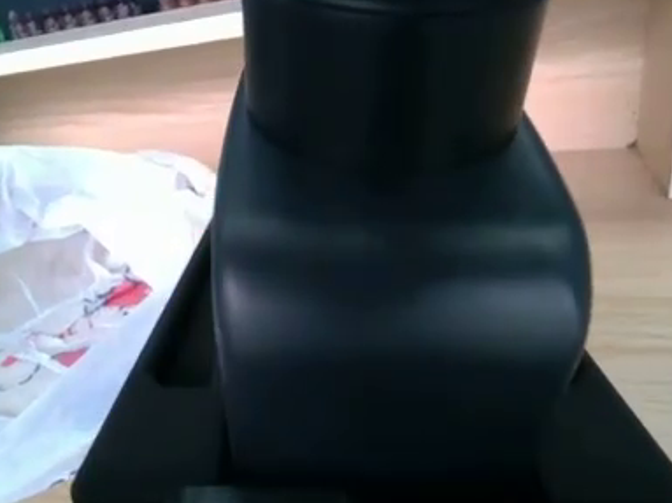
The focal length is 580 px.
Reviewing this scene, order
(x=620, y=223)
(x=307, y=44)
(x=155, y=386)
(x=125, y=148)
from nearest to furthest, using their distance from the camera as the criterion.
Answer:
(x=307, y=44) → (x=155, y=386) → (x=620, y=223) → (x=125, y=148)

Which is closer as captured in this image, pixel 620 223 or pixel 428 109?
pixel 428 109

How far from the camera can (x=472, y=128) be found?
6.0 cm

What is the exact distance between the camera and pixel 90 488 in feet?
0.218

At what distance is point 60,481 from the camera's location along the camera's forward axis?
271 millimetres

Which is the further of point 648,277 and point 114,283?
point 114,283

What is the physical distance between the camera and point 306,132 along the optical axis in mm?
61

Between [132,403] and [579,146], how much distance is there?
526mm

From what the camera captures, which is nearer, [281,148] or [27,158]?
[281,148]

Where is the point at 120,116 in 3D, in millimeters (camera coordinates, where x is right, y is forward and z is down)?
(-233, 613, -146)

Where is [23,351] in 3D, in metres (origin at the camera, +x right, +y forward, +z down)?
(-0.220, 0.401, 0.071)

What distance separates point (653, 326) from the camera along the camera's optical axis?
325 millimetres

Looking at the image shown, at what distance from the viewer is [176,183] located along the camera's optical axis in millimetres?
457

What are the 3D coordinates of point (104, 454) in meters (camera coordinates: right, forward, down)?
(-0.028, 0.070, 0.025)

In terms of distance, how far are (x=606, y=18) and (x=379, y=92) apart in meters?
0.490

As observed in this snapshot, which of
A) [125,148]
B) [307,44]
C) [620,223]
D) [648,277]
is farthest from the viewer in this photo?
[125,148]

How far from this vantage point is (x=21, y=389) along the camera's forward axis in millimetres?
359

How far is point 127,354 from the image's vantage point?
0.311m

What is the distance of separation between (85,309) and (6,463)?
0.190 metres

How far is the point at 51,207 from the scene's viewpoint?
0.477 metres

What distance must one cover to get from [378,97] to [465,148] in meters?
0.011

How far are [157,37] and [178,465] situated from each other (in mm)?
451
